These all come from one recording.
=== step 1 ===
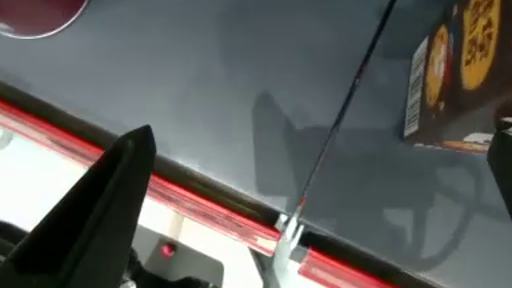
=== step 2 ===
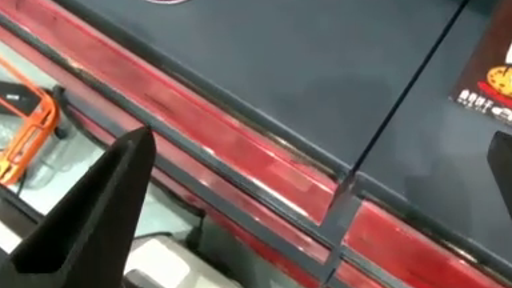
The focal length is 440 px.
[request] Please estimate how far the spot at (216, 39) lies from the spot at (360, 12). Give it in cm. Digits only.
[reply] 8.7
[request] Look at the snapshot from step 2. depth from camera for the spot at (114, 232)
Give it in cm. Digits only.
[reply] 9.7
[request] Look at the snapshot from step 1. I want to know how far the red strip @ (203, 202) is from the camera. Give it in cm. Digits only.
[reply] 22.0
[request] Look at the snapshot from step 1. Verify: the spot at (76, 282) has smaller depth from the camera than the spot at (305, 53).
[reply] Yep
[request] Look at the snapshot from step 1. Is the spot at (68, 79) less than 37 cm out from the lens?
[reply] Yep
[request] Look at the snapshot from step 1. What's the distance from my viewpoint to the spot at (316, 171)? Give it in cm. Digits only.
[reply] 20.9
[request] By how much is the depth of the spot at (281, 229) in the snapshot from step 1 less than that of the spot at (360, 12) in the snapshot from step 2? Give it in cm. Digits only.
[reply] 4.4
